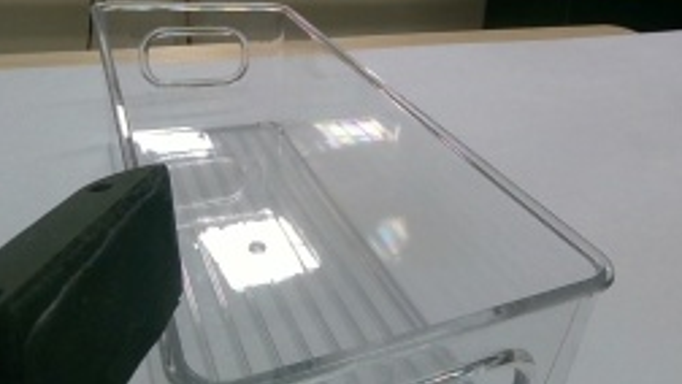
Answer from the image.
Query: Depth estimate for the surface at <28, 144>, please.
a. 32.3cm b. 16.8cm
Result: a. 32.3cm
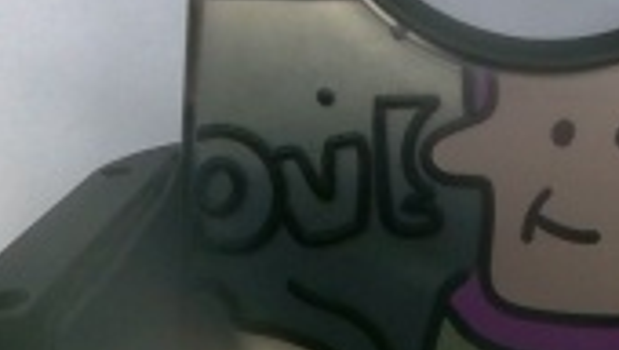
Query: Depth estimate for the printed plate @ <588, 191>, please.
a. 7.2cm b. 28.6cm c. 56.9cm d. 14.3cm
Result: a. 7.2cm
